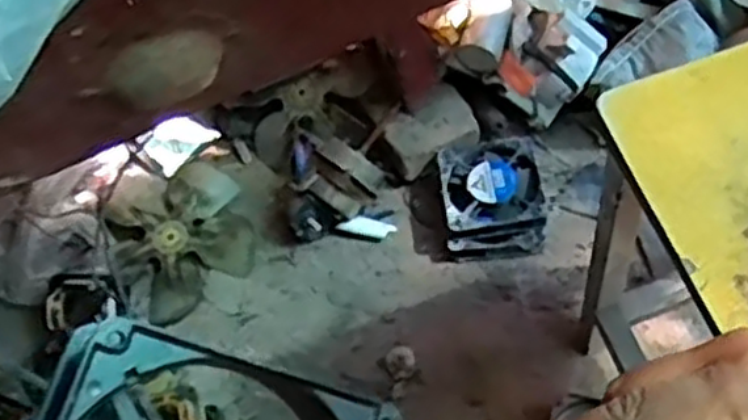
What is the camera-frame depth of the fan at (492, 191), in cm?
101.1
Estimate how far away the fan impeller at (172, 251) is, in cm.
101.0
